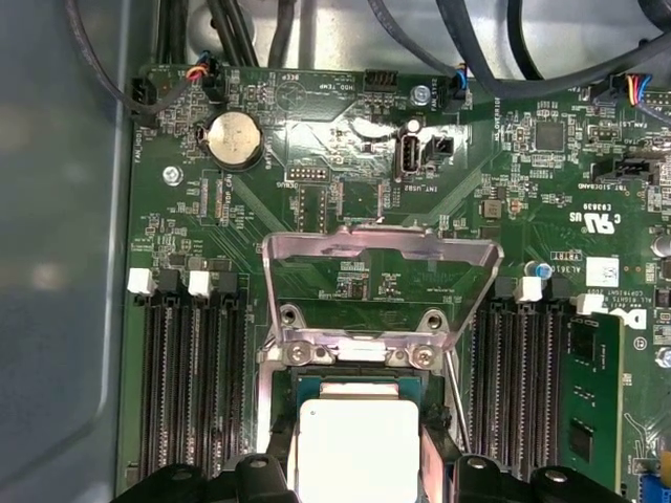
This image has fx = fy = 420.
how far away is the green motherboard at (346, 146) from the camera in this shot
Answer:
16.2 cm
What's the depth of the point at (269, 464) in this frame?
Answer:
10.3 cm
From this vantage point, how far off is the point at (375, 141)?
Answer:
16.2 cm
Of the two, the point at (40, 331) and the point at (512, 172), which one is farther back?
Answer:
The point at (512, 172)
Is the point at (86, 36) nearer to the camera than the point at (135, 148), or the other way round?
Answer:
The point at (86, 36)
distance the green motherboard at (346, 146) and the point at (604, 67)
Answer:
10.1 cm
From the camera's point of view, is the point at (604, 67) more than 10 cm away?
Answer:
Yes
